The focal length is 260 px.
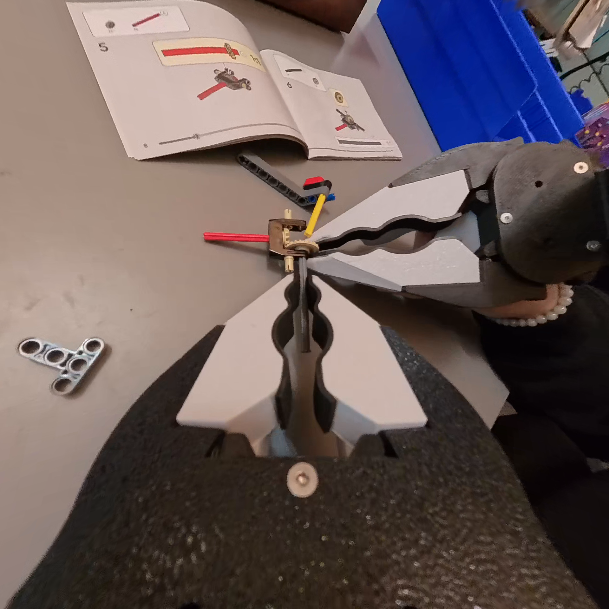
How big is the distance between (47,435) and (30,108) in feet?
0.495

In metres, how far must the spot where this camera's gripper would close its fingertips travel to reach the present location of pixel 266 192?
0.075

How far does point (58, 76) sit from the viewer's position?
13.4 centimetres

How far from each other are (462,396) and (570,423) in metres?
0.317

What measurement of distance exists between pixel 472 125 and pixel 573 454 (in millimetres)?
369

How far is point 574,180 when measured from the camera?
0.130 meters

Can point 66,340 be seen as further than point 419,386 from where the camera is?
Yes

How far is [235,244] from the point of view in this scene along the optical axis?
6.14 inches

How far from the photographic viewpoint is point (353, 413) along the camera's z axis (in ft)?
0.218

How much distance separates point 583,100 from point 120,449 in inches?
68.76

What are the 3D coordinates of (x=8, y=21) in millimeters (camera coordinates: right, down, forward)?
(-150, -144, 130)

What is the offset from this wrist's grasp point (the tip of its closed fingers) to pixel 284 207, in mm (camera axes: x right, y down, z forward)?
(-14, -56, 32)

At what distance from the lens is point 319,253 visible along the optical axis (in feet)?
0.507

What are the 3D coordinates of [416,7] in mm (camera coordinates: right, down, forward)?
(146, -386, 332)

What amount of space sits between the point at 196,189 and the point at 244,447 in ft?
0.488

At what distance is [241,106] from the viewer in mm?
163

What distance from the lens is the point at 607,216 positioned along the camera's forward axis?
12.7cm

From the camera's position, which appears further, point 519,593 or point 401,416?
point 401,416

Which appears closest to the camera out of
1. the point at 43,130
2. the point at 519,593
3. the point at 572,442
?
the point at 519,593

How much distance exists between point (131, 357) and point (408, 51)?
498mm

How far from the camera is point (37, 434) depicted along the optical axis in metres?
0.093

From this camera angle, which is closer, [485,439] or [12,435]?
[485,439]

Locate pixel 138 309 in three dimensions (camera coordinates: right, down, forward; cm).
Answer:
(-7.9, 0.2, 12.1)

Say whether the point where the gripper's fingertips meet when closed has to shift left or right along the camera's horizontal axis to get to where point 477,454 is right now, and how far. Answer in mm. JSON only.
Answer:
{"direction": "right", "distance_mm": 39}

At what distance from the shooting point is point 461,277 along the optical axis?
5.50 inches

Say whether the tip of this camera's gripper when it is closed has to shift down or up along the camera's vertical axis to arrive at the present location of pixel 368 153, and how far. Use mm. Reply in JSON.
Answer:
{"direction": "up", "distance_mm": 136}

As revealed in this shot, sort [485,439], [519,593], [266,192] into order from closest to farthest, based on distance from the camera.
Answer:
[519,593]
[485,439]
[266,192]
